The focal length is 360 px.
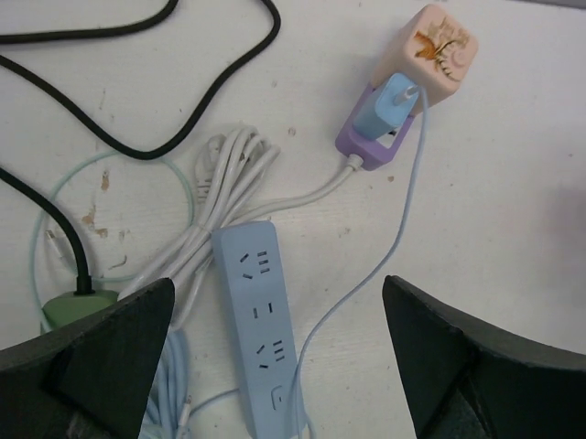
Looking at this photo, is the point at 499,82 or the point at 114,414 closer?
the point at 114,414

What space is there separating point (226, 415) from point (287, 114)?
0.266 m

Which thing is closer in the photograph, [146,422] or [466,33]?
[146,422]

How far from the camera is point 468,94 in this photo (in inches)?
15.23

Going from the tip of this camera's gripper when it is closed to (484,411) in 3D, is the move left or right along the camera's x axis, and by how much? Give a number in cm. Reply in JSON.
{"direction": "right", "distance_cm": 4.5}

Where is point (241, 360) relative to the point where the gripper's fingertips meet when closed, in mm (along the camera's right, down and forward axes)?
(-35, 80, 121)

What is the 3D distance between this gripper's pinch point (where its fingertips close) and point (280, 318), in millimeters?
135

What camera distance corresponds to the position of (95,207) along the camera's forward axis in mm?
278

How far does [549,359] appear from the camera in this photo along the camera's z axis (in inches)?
2.55

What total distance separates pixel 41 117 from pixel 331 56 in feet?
0.836

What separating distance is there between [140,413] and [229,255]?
0.143m

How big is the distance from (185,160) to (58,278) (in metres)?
0.133

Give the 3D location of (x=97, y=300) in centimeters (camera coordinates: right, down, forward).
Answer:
(-14.2, 5.5, 24.9)

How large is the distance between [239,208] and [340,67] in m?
0.175

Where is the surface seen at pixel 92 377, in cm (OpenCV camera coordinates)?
(-5.2, 3.9, 8.9)

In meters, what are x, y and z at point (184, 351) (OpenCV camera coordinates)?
(-0.090, 0.102, 0.279)

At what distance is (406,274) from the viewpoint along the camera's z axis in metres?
0.350

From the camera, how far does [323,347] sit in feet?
1.054

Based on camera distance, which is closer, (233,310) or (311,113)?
(233,310)

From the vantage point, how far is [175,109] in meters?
0.300

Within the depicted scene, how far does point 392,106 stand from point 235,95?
136 millimetres

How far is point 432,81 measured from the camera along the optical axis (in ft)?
0.894

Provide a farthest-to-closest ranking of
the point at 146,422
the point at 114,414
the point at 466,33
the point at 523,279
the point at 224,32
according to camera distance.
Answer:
the point at 523,279 → the point at 224,32 → the point at 466,33 → the point at 146,422 → the point at 114,414

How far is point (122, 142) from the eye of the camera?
0.287 metres

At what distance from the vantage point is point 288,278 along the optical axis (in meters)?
0.317

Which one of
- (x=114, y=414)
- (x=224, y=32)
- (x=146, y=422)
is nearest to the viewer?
(x=114, y=414)

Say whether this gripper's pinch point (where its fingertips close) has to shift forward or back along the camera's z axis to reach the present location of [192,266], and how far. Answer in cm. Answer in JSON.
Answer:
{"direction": "forward", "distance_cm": 11.2}
